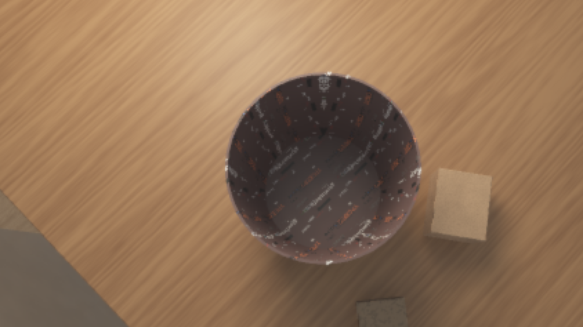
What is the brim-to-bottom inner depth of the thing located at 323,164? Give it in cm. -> about 15.1 cm
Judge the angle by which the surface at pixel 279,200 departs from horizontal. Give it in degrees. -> about 0 deg
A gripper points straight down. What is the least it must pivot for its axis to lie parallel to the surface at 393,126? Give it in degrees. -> about 3 deg
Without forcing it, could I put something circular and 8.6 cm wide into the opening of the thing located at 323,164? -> yes
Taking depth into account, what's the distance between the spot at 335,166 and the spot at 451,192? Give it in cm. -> about 14.1 cm
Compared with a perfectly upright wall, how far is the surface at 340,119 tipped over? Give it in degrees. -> about 10 deg
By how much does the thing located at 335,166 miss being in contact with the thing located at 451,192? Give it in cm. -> about 4.3 cm
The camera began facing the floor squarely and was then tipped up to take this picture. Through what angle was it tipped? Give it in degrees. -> about 13 deg
